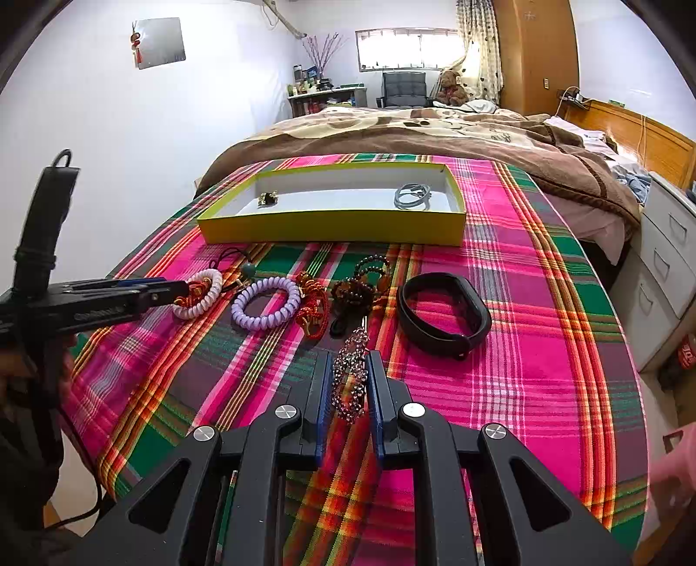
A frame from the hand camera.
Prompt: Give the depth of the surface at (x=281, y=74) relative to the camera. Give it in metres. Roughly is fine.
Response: around 2.02m

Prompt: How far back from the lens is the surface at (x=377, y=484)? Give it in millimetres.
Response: around 99mm

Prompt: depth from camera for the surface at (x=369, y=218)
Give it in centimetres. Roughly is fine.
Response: around 22cm

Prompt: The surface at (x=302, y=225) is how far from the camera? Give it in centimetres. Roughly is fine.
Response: around 24cm

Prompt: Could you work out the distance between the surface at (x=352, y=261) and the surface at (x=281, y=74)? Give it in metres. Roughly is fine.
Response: around 2.92m

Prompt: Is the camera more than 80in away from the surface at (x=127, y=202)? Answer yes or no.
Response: no

